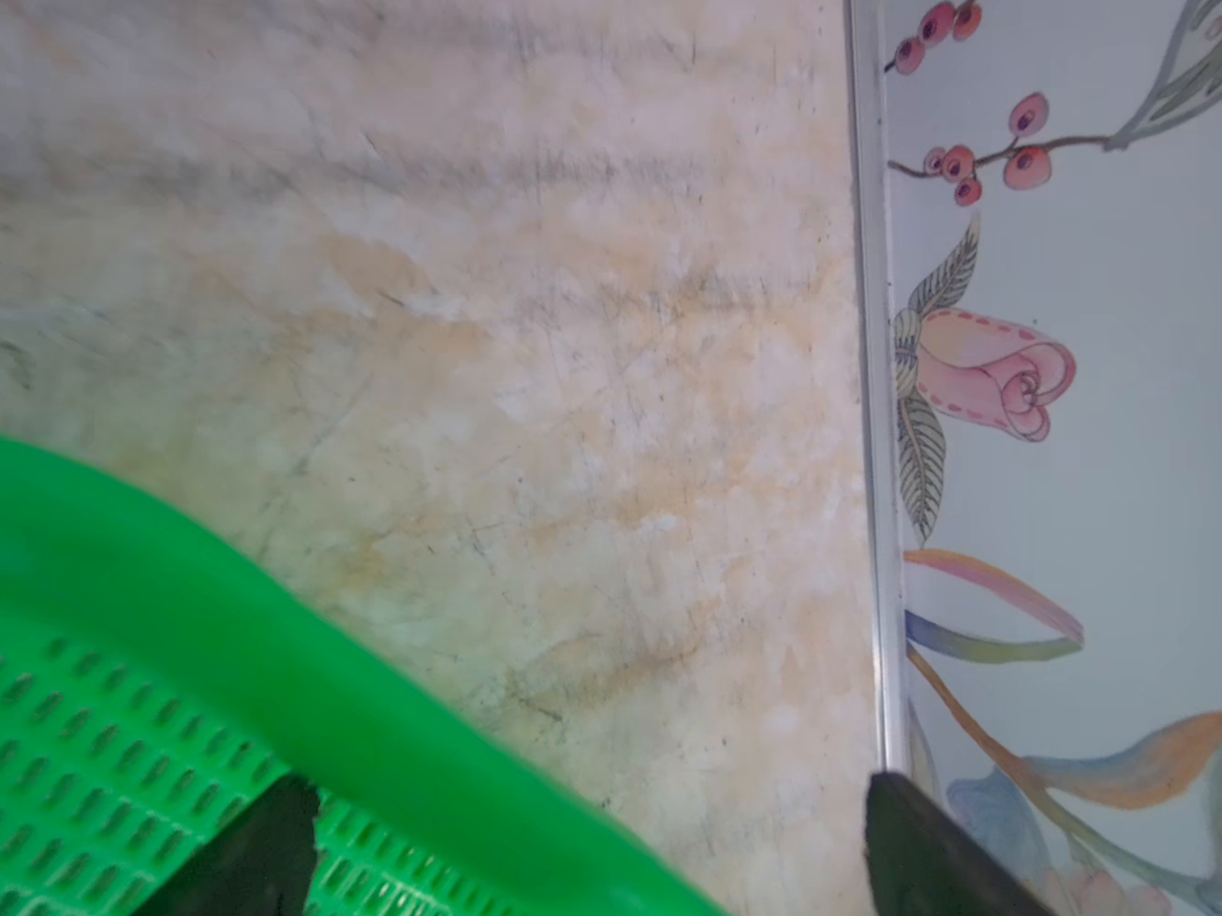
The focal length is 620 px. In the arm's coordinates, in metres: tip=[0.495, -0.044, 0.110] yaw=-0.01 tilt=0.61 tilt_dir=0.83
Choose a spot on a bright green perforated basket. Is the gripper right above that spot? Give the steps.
Bright green perforated basket: pixel (24, 682)
Where the gripper would land: (456, 650)
Error right in the picture ≈ -0.093 m
Error up in the picture ≈ 0.007 m (measured in the arm's xy plane; from this camera angle, the point appears below the landing spot)
Picture right, in the arm's axes = (cos(yaw), sin(yaw)) = (cos(-0.01), sin(-0.01)) = (1.000, -0.010)
Picture up, in the arm's axes = (-sin(yaw), cos(yaw)) = (0.010, 1.000)
Move = error right * picture right + error up * picture up = -0.093 * (1.000, -0.010) + 0.007 * (0.010, 1.000) = (-0.093, 0.008) m
Target = tip + move = (0.495, -0.044) + (-0.093, 0.008) = (0.402, -0.036) m
Length of the move = sqrt((-0.093)^2 + 0.008^2) = 0.093 m
Lined up (within 0.02 m)? 0.093 >= 0.02, so no
